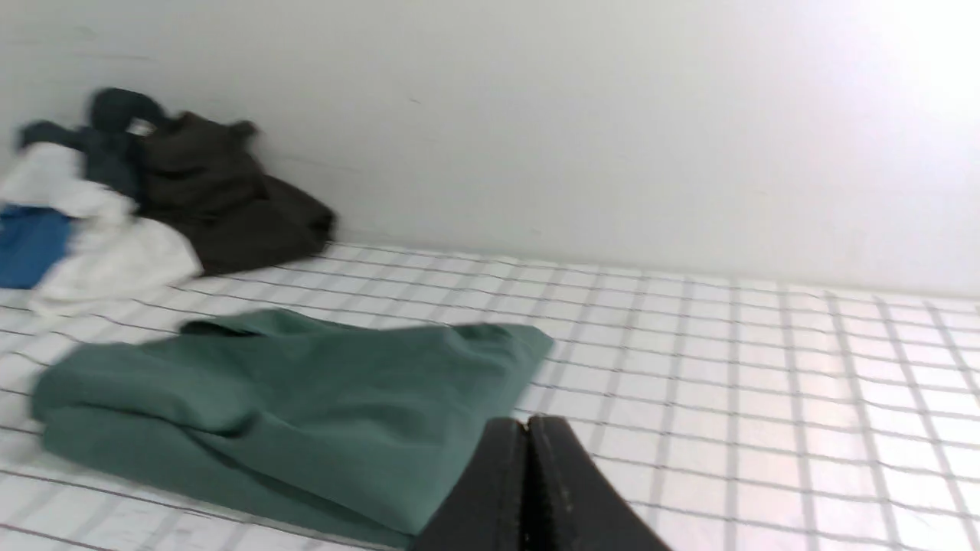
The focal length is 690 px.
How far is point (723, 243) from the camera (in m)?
0.78
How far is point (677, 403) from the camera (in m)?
0.57
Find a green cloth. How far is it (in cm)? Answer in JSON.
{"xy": [301, 419], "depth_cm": 49.2}
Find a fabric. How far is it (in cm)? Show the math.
Pixel: (253, 223)
Edge pixels: (159, 128), (281, 262)
Span in pixels = √((281 − 159)² + (262 − 128)²) = 181 px
Real span ≈ 21.8 cm
Depth = focal length × real span ÷ span in pixels = 690 × 21.8 ÷ 181 = 83.1 cm
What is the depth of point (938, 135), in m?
0.67
